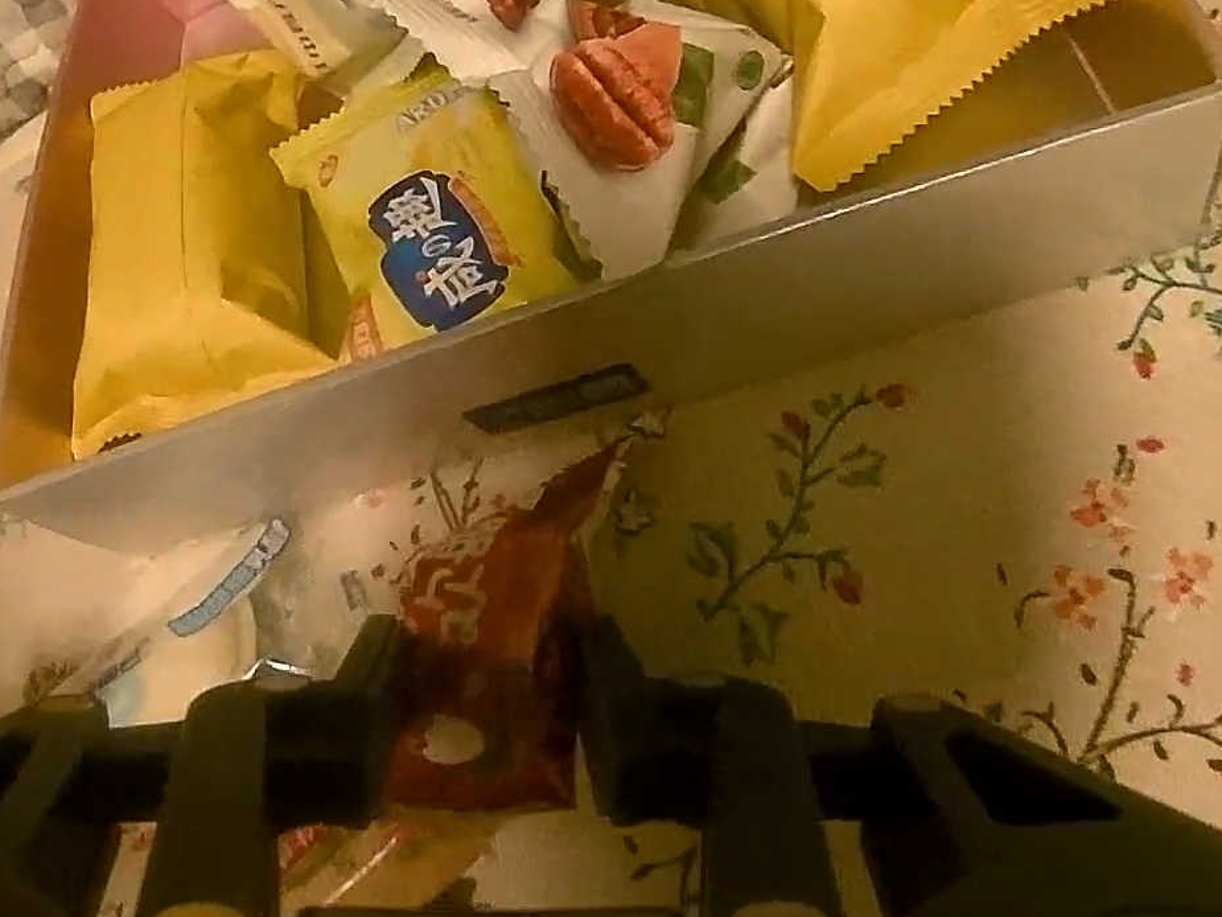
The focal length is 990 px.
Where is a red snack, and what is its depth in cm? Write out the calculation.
Location: (492, 603)
Edge pixels: (400, 616), (573, 636)
Size in pixels = √((573 - 400)² + (636 - 616)²) = 174 px
Real size ≈ 2.5 cm
Depth = focal length × real size / size in pixels = 990 × 2.5 / 174 = 14.2 cm
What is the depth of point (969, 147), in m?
0.163
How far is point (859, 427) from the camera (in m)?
0.162
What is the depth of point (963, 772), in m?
0.077
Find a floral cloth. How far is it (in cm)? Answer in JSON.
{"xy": [1210, 514], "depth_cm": 12.8}
